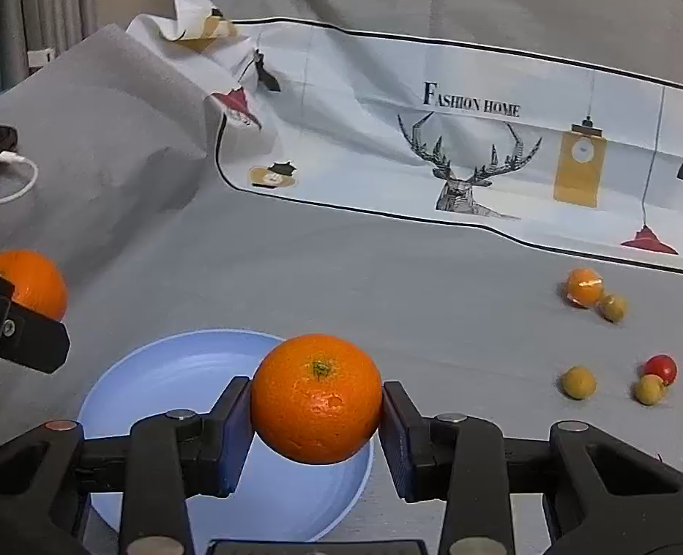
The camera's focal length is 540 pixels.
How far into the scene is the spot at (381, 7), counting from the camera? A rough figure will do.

roughly 63 centimetres

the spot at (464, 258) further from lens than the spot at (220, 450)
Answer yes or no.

yes

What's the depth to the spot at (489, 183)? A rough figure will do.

roughly 69 centimetres

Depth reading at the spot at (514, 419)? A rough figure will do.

roughly 40 centimetres

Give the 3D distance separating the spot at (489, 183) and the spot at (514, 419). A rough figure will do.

roughly 38 centimetres

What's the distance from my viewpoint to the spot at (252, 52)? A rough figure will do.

roughly 65 centimetres

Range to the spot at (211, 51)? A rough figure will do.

roughly 61 centimetres

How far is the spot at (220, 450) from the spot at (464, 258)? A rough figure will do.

roughly 50 centimetres

